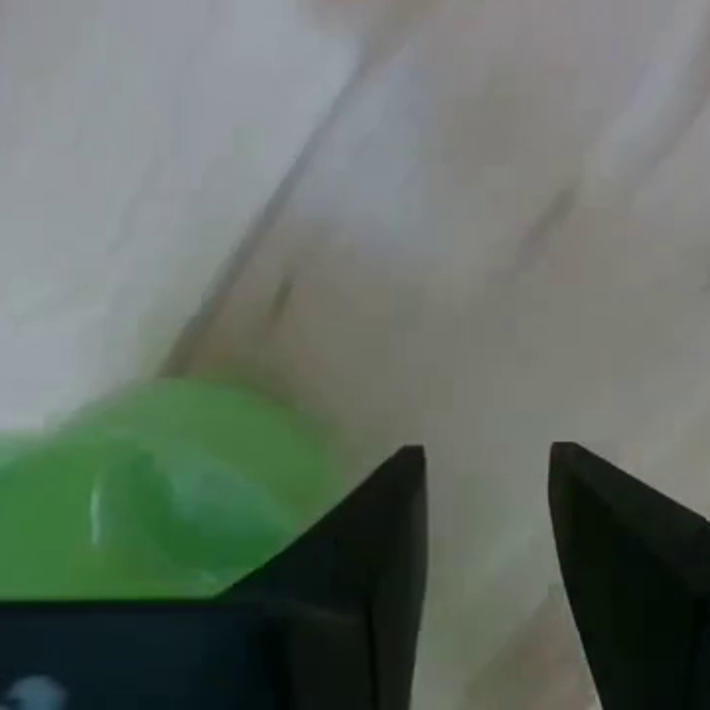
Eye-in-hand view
- Where is the green cup left-right relative to the gripper fingers, and how far?
- 6.7 centimeters to the left
- Ignoring left-right and up-down, how far ahead of the fingers along the tool axis is the green cup?
- approx. 1.0 centimeters
